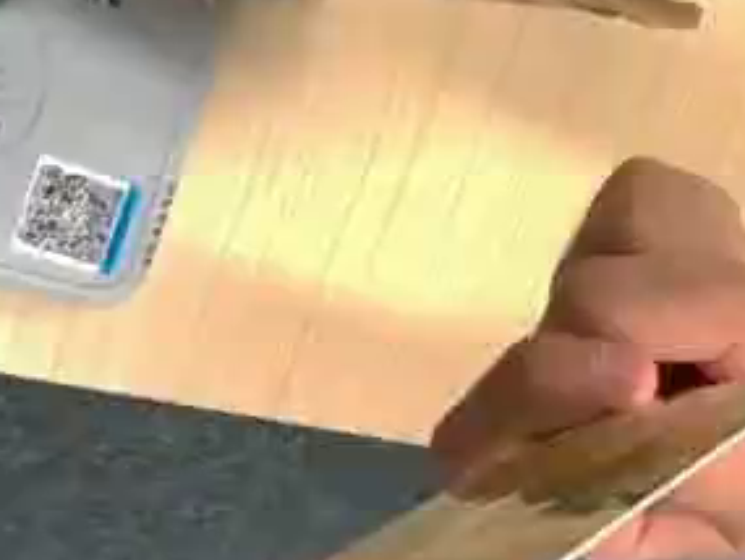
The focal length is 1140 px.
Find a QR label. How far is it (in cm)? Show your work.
Pixel: (74, 202)
Edge pixels: (27, 201), (122, 232)
Size in pixels = √((122 - 27)² + (232 - 201)²) = 100 px
Actual size ≈ 2.2 cm
Distance = focal length · actual size / size in pixels = 1140 · 2.2 / 100 = 25.1 cm
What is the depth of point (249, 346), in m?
0.330
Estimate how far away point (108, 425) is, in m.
1.131
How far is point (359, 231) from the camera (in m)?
0.339
